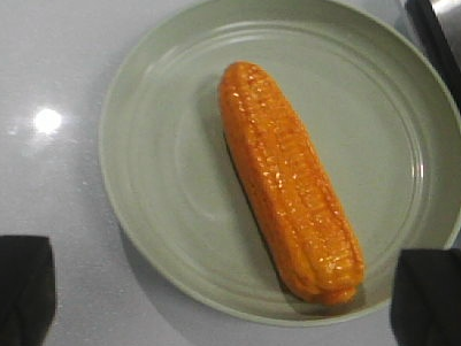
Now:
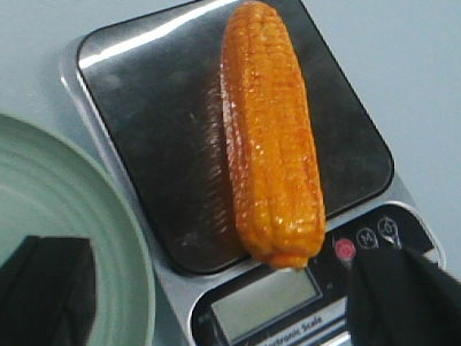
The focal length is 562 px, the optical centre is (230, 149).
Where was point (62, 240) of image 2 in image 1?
on the gripper
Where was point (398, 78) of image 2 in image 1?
out of view
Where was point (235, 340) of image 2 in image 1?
out of view
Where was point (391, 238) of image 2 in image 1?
out of view
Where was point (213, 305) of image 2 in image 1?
out of view
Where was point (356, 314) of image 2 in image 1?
on the gripper
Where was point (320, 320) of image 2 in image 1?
out of view
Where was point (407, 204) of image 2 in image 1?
out of view
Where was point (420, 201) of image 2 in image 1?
out of view
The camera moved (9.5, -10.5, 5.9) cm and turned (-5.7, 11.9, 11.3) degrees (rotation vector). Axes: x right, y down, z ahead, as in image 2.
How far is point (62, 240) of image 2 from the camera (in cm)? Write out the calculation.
Same point in image 1: it moves with the camera, so can't triangulate
Depth ≈ 10.7 cm
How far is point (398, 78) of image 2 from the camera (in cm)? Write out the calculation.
Same point in image 1: out of view, so can't triangulate
Depth ≈ 37.7 cm
